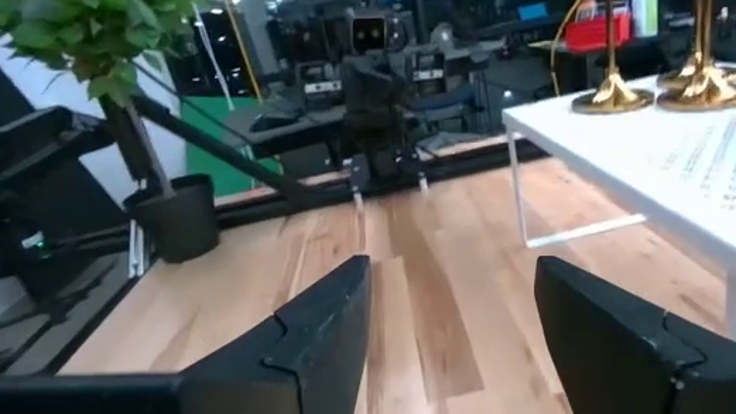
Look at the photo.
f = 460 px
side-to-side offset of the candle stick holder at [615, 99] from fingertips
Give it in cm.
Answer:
Right by 15.3 cm
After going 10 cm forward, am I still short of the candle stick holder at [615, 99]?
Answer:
Yes
